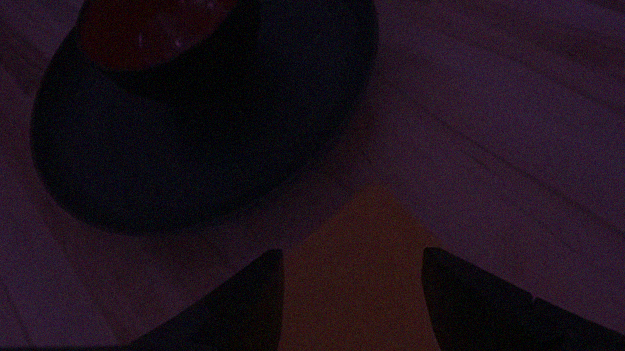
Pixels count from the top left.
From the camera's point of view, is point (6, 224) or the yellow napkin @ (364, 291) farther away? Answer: point (6, 224)
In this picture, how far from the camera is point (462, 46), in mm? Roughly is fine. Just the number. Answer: 261
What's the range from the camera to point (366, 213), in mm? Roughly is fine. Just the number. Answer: 212
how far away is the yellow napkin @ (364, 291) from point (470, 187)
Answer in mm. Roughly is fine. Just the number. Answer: 84
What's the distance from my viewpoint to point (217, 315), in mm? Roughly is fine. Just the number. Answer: 66
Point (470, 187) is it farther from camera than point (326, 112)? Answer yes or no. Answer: no
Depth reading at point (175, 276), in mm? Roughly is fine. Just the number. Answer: 238
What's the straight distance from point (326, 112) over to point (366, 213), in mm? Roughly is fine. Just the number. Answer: 77
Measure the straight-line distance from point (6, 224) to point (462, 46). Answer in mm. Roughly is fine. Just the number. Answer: 347
